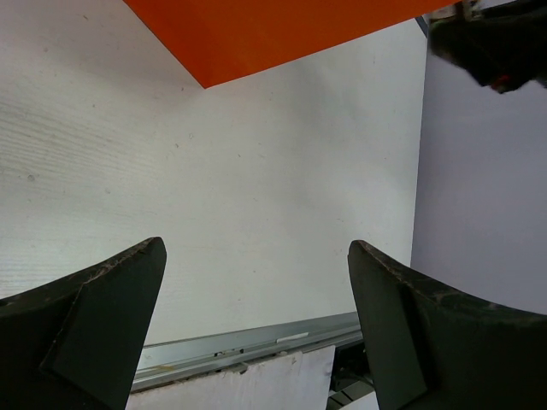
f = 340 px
the spot at (534, 272) compared to the spot at (67, 172), nearer ... The spot at (67, 172)
Euclidean the spot at (404, 244)–the spot at (534, 272) ... 26 centimetres
front-most of the spot at (196, 393), the spot at (77, 269) ... The spot at (77, 269)
